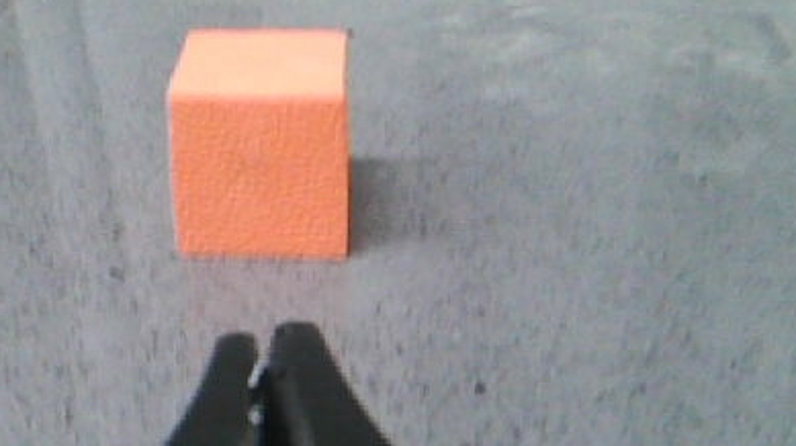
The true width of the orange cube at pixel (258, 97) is 6 centimetres.
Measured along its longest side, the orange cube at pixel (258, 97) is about 8 centimetres.
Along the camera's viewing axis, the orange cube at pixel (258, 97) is 32 centimetres out.
